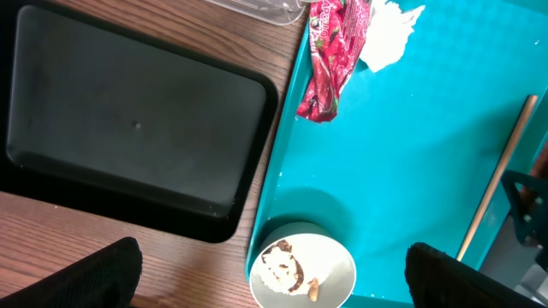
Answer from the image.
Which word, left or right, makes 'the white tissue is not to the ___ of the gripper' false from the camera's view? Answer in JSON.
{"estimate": "right"}
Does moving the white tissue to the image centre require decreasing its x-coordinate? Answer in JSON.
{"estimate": "yes"}
